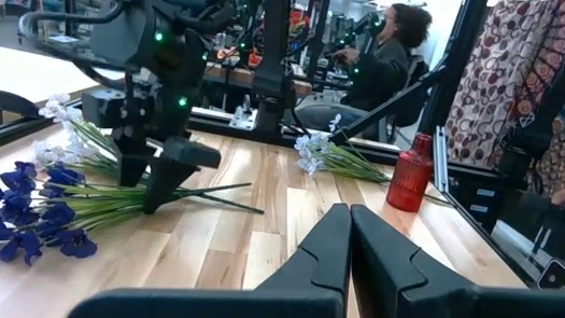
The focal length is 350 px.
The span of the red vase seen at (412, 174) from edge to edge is 58 mm.
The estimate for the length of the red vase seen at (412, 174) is 128 mm.
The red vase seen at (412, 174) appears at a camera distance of 547 mm.
